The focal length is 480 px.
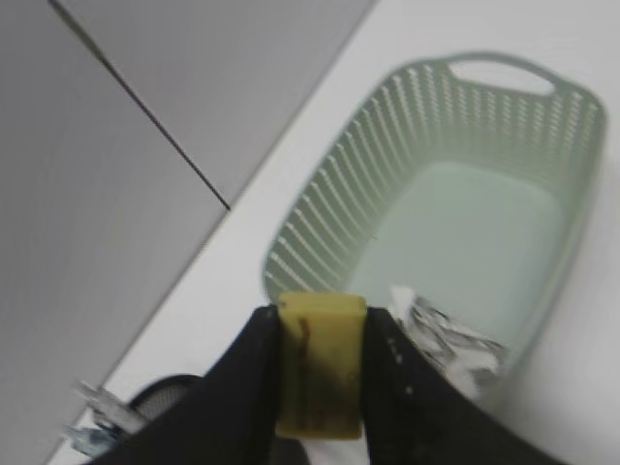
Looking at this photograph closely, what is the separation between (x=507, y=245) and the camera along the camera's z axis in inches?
13.47

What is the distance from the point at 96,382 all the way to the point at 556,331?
0.33 metres

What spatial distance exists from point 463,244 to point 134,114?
9.98 inches

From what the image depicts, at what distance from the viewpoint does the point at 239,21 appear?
377mm

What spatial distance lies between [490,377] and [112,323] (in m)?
0.27

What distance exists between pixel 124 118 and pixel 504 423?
31.0 cm

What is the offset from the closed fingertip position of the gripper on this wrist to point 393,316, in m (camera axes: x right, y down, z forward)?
(0.057, 0.041, 0.219)

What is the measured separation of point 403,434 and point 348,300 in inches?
1.72

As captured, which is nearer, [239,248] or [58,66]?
[58,66]

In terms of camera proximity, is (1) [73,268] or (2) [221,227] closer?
(1) [73,268]

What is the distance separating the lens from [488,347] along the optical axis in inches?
11.86

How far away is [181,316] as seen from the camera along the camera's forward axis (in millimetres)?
404

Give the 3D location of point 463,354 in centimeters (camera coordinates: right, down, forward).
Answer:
(9.7, 8.9, 30.4)

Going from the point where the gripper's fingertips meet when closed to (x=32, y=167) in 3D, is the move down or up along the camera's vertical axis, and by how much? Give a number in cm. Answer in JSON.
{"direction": "up", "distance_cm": 6.0}

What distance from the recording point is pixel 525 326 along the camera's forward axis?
0.30m

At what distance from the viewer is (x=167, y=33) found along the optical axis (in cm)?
33.3

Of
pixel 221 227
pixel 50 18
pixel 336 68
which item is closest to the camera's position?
pixel 50 18

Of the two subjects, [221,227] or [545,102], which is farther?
[221,227]

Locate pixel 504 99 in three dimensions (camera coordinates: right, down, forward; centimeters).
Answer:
(13.0, -7.7, 32.3)

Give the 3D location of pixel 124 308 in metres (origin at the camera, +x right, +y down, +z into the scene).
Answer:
(-0.143, 0.073, 0.369)

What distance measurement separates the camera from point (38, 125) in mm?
286

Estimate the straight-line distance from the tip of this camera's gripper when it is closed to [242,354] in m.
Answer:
0.03

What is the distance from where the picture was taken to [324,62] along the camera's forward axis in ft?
1.55

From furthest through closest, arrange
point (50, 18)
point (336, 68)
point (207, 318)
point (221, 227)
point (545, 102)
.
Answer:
point (336, 68) > point (221, 227) > point (207, 318) > point (545, 102) > point (50, 18)

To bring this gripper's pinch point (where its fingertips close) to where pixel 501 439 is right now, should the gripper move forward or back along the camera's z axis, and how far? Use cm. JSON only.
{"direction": "back", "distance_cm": 5.4}

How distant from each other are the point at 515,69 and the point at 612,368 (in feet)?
0.90

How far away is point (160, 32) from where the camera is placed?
12.98 inches
